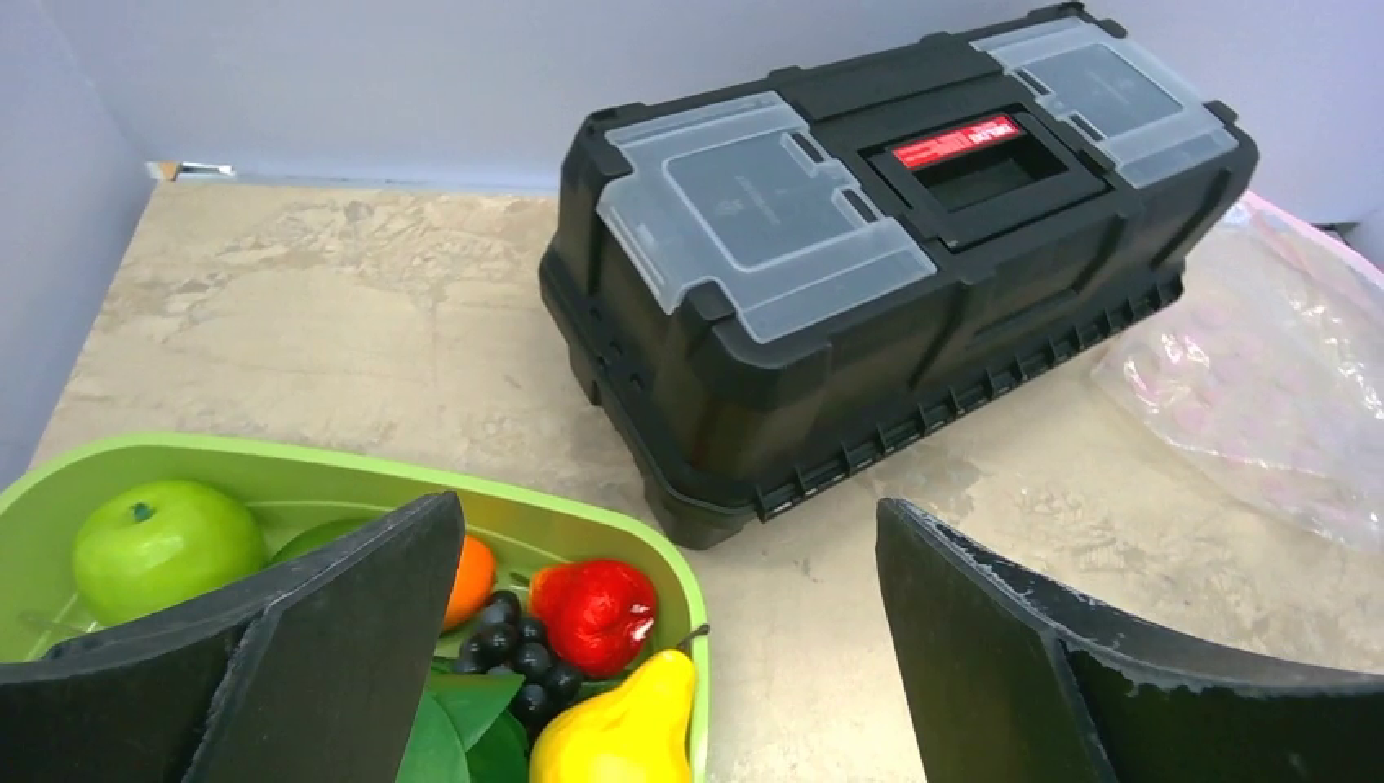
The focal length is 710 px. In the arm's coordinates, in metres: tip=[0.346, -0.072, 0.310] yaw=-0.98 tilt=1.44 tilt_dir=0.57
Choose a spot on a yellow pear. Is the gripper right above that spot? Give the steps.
Yellow pear: pixel (612, 741)
Spot straight below the gripper: (624, 701)
Error right in the image ≈ -0.004 m
Error up in the image ≈ -0.018 m
Image right, in the arm's axes = (cos(yaw), sin(yaw)) = (cos(-0.98), sin(-0.98)) = (0.557, -0.830)
Image up, in the arm's axes = (-sin(yaw), cos(yaw)) = (0.830, 0.557)
Move = error right × image right + error up × image up = -0.004 × (0.557, -0.830) + (-0.018) × (0.830, 0.557) = (-0.017, -0.007) m
New position = tip + move = (0.346, -0.072) + (-0.017, -0.007) = (0.329, -0.079) m
Length of the move = √((-0.017)² + (-0.007)²) = 0.018 m
Lined up (within 0.02 m)? 0.018 < 0.02, so yes
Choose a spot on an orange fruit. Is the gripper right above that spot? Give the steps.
Orange fruit: pixel (474, 583)
Spot straight below the gripper: (624, 701)
Error right in the image ≈ -0.082 m
Error up in the image ≈ 0.067 m
Image right, in the arm's axes = (cos(yaw), sin(yaw)) = (cos(-0.98), sin(-0.98)) = (0.557, -0.830)
Image up, in the arm's axes = (-sin(yaw), cos(yaw)) = (0.830, 0.557)
Move = error right × image right + error up × image up = -0.082 × (0.557, -0.830) + 0.067 × (0.830, 0.557) = (0.010, 0.105) m
New position = tip + move = (0.346, -0.072) + (0.010, 0.105) = (0.356, 0.033) m
Length of the move = √(0.010² + 0.105²) = 0.105 m
Lined up (within 0.02 m)? 0.105 ≥ 0.02, so no
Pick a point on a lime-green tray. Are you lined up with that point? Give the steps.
Lime-green tray: pixel (304, 488)
Spot straight below the gripper: (624, 701)
Error right in the image ≈ -0.181 m
Error up in the image ≈ 0.113 m
Image right, in the arm's axes = (cos(yaw), sin(yaw)) = (cos(-0.98), sin(-0.98)) = (0.557, -0.830)
Image up, in the arm's axes = (-sin(yaw), cos(yaw)) = (0.830, 0.557)
Move = error right × image right + error up × image up = -0.181 × (0.557, -0.830) + 0.113 × (0.830, 0.557) = (-0.007, 0.213) m
New position = tip + move = (0.346, -0.072) + (-0.007, 0.213) = (0.339, 0.141) m
Length of the move = √((-0.007)² + 0.213²) = 0.213 m
Lined up (within 0.02 m)? 0.213 ≥ 0.02, so no
